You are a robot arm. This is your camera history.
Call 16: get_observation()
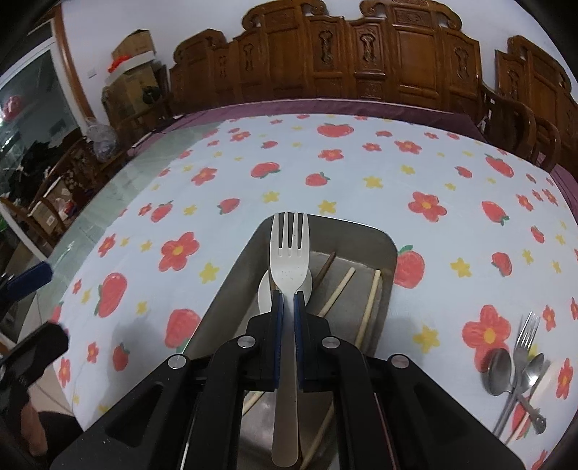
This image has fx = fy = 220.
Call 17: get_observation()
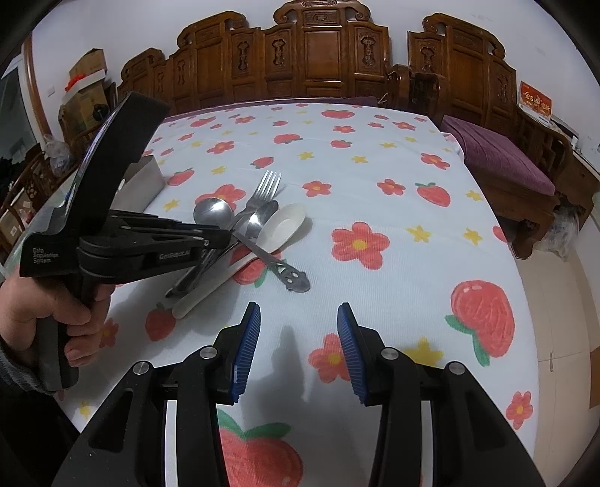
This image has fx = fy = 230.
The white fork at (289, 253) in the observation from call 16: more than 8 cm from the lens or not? Yes
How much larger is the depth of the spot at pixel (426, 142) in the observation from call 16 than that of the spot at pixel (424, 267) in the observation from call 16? I'd say 15.4 cm.
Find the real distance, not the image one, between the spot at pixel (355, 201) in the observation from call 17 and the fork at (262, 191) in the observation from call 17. approx 11.0 cm
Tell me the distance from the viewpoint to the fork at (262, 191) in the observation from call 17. Maybe 26.7 cm.
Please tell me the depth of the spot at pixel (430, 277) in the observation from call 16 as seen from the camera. 19.2 cm from the camera.
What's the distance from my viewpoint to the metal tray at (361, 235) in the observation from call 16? Its depth is about 18.5 cm.
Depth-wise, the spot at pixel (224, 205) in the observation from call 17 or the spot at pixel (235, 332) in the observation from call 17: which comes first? That's the spot at pixel (235, 332) in the observation from call 17.
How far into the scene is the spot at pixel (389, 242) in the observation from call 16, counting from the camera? The spot at pixel (389, 242) in the observation from call 16 sits about 16.5 cm away.
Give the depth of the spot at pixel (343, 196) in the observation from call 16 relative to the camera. About 28.7 cm from the camera.
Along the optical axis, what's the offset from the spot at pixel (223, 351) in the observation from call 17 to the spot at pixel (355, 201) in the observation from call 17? 17.6 cm.
